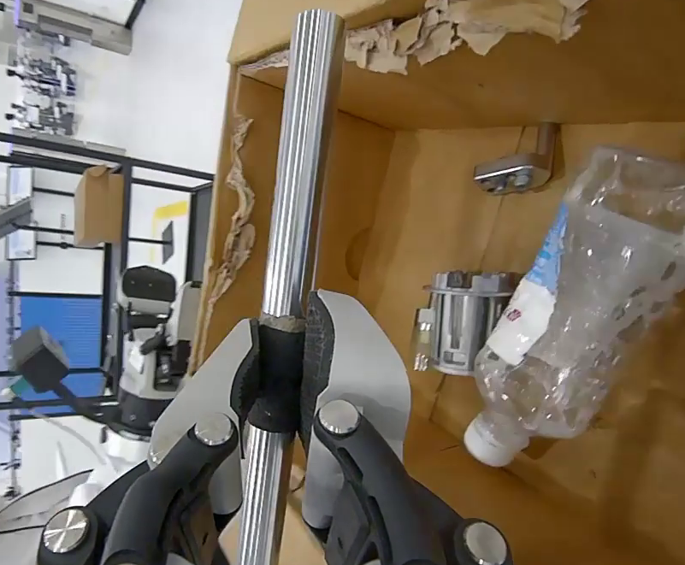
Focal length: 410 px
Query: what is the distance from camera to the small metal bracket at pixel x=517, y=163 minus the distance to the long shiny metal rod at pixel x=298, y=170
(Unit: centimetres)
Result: 11.8 cm.
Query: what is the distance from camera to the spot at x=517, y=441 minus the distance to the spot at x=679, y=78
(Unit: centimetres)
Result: 7.0 cm.
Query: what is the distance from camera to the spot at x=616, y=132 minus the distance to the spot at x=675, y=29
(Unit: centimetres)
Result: 9.8 cm.
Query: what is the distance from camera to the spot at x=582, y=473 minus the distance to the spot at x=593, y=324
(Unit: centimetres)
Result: 3.8 cm.
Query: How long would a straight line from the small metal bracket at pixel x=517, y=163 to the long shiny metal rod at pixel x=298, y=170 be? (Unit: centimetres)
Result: 17.4 cm.
